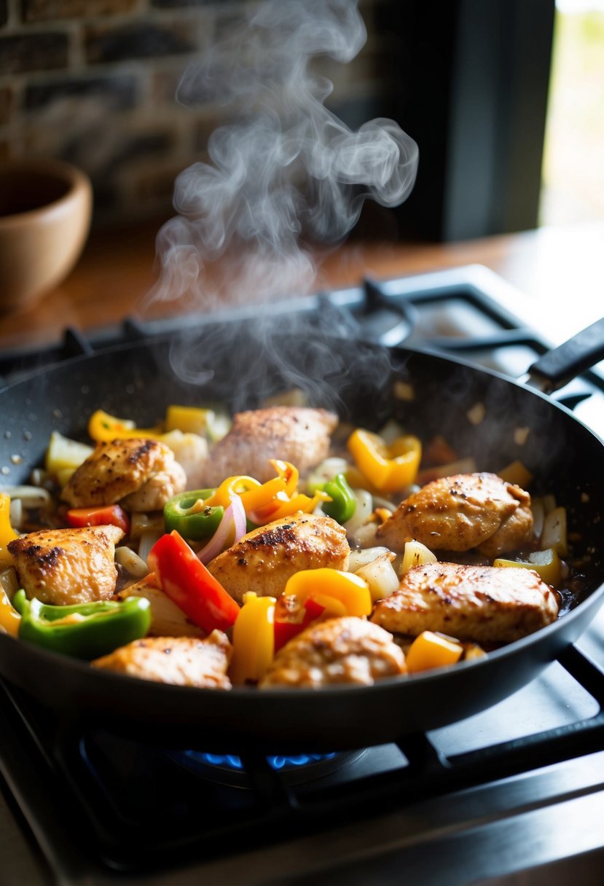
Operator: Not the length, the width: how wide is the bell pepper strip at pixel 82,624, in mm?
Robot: approximately 25 mm
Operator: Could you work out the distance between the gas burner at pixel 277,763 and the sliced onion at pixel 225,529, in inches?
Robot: approximately 5.6 in
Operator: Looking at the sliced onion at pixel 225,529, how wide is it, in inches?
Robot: approximately 0.5 in
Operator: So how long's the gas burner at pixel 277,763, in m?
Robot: approximately 0.086 m
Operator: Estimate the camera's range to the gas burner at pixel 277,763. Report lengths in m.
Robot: approximately 0.712 m
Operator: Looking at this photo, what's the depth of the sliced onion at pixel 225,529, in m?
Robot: approximately 0.804 m
